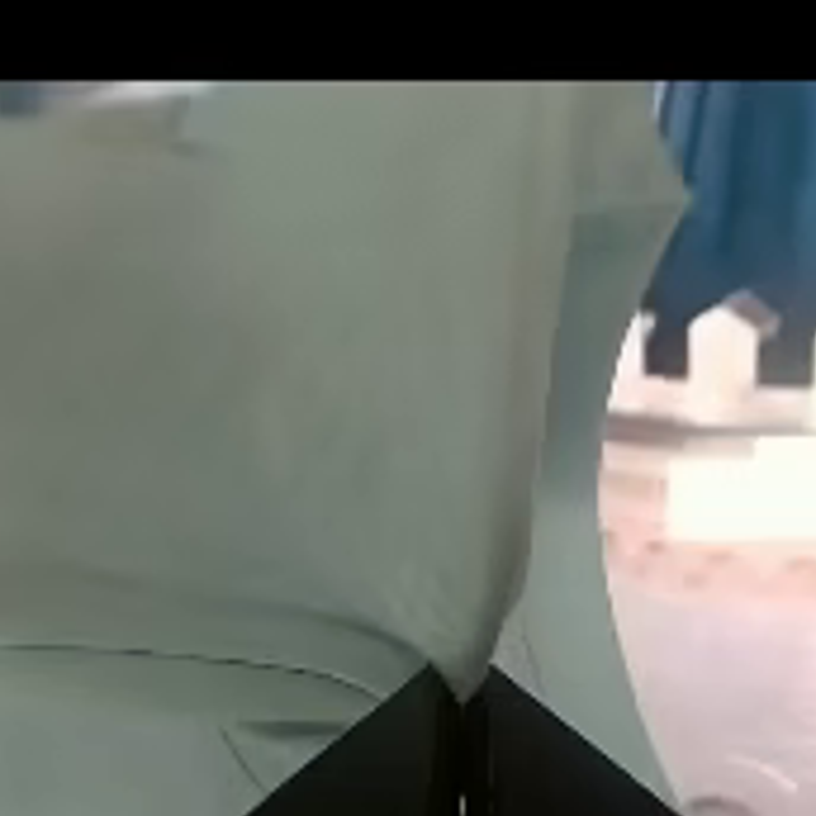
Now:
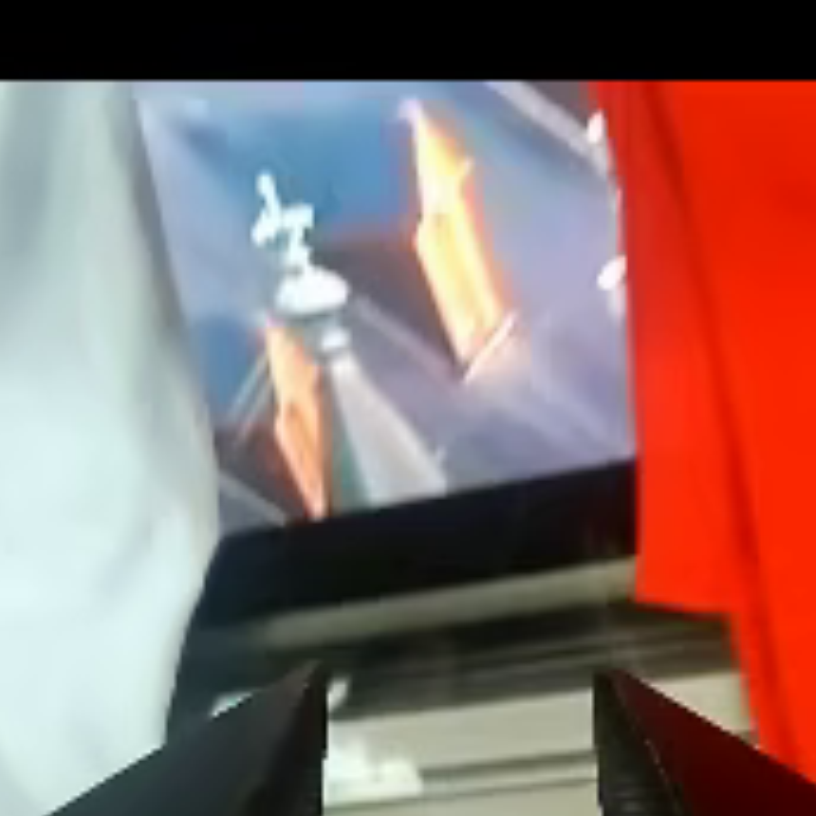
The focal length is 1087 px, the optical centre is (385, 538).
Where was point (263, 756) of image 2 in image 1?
on the gripper
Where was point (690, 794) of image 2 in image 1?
on the gripper
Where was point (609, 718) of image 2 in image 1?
on the gripper
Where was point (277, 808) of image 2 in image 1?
on the gripper
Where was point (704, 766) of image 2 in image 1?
on the gripper
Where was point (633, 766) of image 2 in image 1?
on the gripper
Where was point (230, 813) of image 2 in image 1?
on the gripper
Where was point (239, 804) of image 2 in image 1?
on the gripper
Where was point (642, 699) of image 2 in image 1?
on the gripper
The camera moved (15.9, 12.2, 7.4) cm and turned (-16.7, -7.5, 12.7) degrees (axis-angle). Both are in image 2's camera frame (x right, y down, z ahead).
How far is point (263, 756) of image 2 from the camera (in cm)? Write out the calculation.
In image 1: it moves with the camera, so can't triangulate
Estimated depth: about 12.9 cm
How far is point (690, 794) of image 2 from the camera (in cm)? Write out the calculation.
In image 1: it moves with the camera, so can't triangulate
Estimated depth: about 12.2 cm
